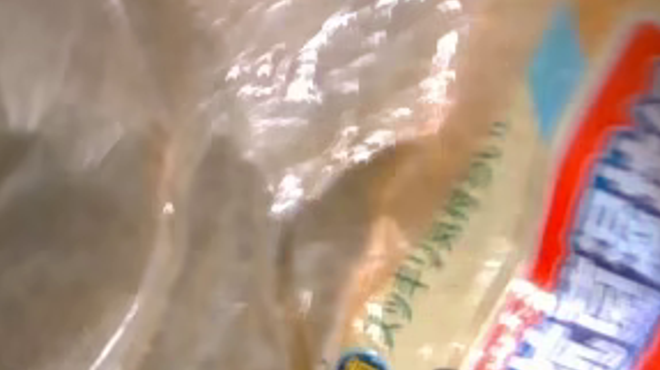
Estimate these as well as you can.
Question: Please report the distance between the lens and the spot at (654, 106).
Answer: 15.3 cm

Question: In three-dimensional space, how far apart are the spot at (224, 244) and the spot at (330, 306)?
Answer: 2.6 cm

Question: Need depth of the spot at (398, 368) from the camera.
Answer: 16.6 cm

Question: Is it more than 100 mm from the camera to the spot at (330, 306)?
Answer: Yes

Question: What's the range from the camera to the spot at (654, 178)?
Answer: 15.8 cm

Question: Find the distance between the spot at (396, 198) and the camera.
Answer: 16.1 cm

